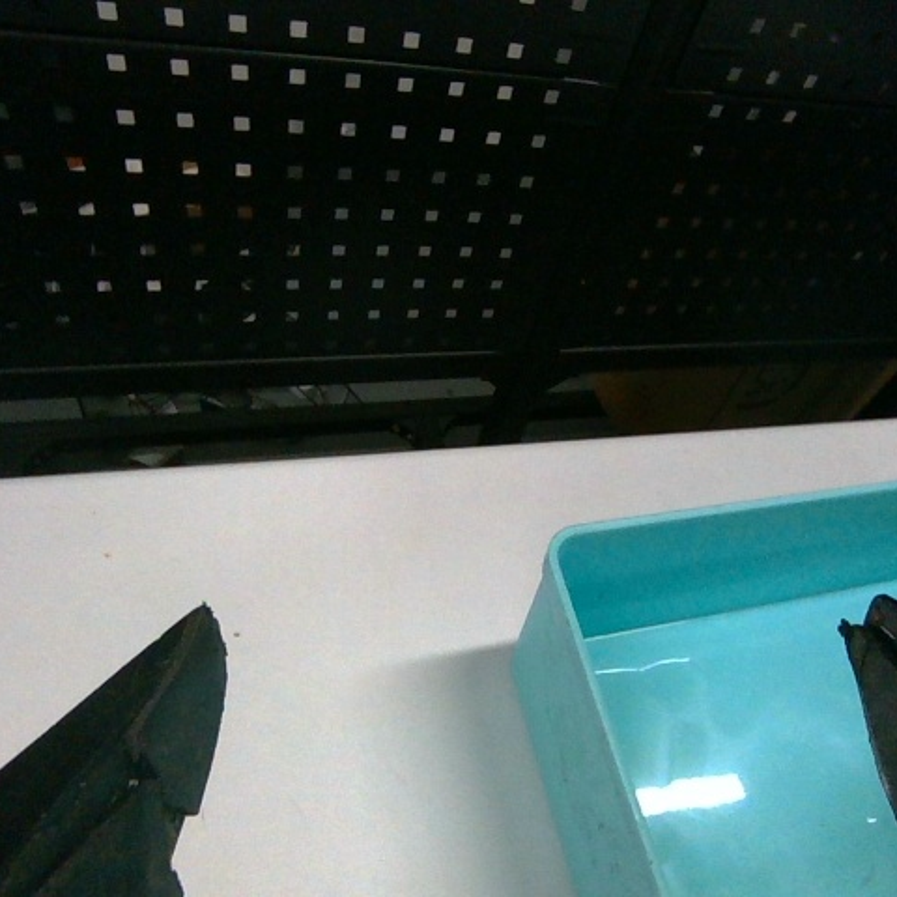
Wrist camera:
- sideways alignment to the blue box at <759, 694> (millimeters; positive means right): 129
- forward gap from the fingertips along the tool axis to the blue box at <759, 694> (millimeters): 182
- Wrist-cam up/down from the gripper's centerline toward the blue box at <759, 694>: down
